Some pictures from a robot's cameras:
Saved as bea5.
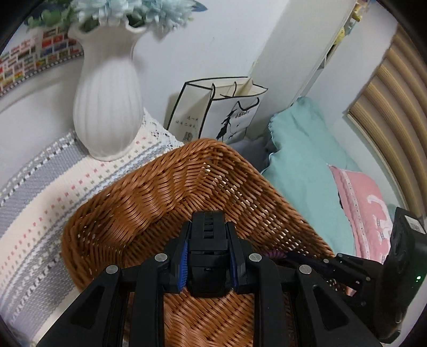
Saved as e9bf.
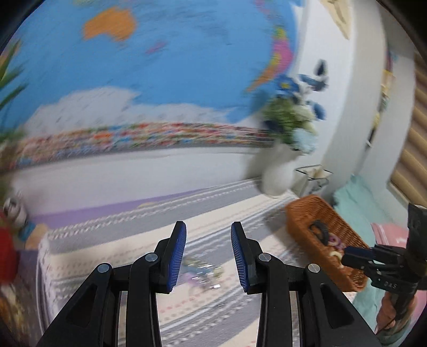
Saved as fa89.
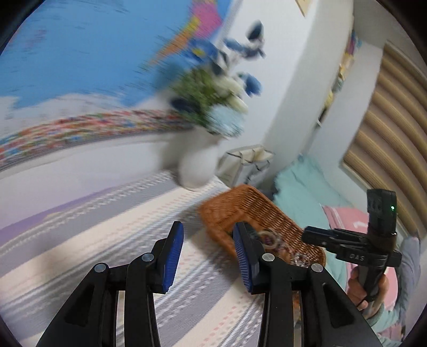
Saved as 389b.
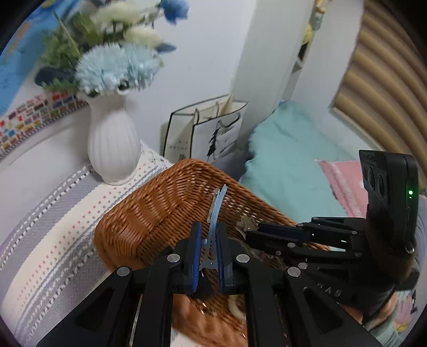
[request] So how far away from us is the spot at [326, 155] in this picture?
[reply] 623mm or so.
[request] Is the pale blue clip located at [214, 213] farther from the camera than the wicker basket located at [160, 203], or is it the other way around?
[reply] The wicker basket is the farther one.
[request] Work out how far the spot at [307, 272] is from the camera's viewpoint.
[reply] It's 85mm away.
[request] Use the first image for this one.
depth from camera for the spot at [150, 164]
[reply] 133mm or so.
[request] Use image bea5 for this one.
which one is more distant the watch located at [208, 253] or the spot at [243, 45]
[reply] The spot at [243, 45], I'd say.
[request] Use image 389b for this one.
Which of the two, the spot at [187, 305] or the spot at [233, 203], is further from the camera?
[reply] The spot at [233, 203] is farther.
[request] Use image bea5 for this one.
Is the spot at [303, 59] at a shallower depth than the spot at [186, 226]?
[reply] No
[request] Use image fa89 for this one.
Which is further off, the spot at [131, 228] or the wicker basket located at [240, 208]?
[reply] That would be the wicker basket located at [240, 208].
